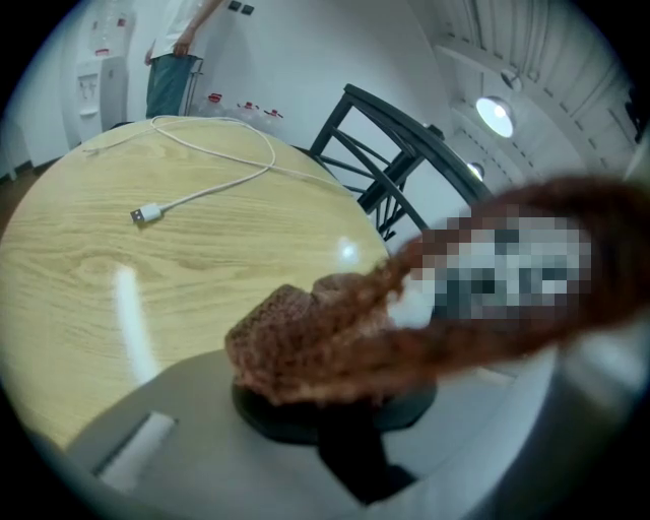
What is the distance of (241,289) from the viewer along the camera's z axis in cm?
11.0

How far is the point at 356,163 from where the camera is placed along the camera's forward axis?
6.403 ft

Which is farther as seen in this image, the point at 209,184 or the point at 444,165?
the point at 444,165

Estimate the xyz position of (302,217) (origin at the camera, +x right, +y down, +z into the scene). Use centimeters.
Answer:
(-3.0, -4.8, 19.5)

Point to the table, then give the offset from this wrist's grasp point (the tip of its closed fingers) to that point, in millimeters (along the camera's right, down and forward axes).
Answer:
(203, 173), offset (-154, -151, 33)

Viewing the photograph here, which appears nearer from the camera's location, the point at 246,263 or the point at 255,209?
the point at 246,263

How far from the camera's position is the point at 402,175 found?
1.12 metres

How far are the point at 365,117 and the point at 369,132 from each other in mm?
247

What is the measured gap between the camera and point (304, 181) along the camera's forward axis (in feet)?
0.82

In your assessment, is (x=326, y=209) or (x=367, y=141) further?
(x=367, y=141)

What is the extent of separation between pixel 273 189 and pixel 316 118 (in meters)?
1.84

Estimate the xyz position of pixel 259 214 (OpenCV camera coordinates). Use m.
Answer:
(-0.073, -0.044, 0.159)

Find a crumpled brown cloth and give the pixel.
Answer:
(305,340)

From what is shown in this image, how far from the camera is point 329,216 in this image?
0.23 meters

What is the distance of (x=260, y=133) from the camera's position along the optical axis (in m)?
0.27

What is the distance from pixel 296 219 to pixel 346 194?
0.17 meters

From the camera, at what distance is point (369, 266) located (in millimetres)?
220

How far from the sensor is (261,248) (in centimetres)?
14.0

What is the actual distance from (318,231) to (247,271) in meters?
0.11
